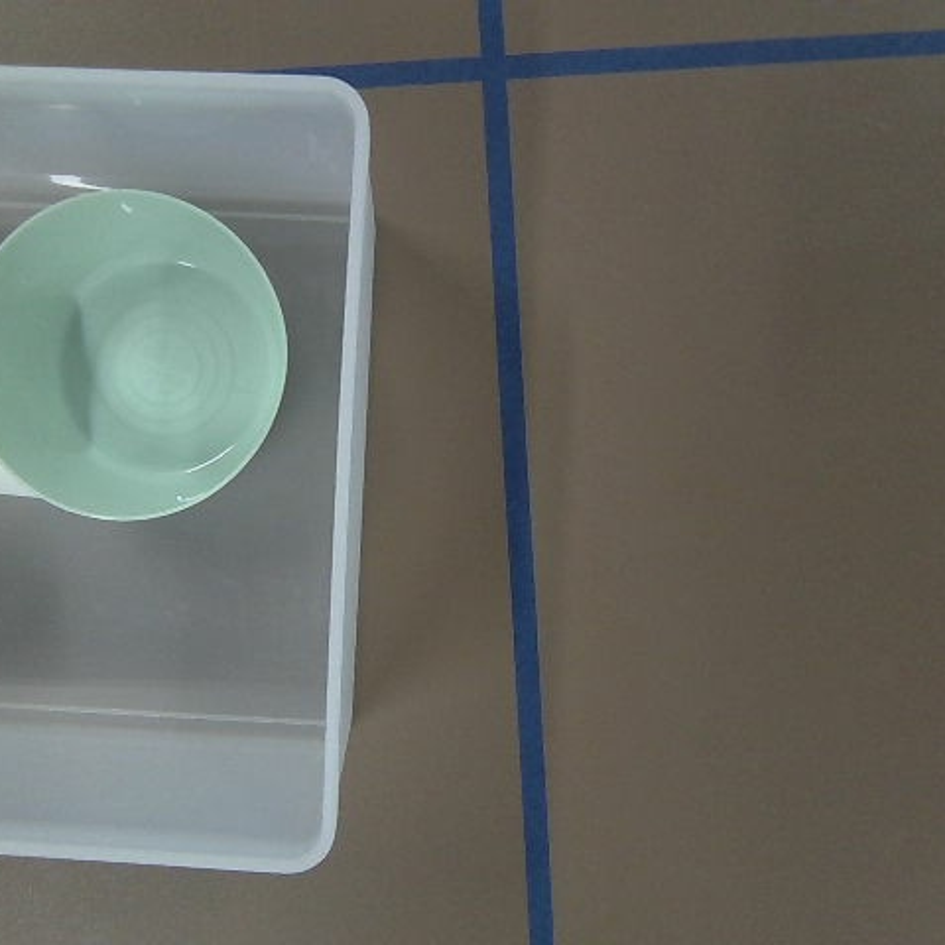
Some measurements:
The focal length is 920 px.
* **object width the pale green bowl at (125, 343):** 12cm
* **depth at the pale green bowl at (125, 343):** 37cm
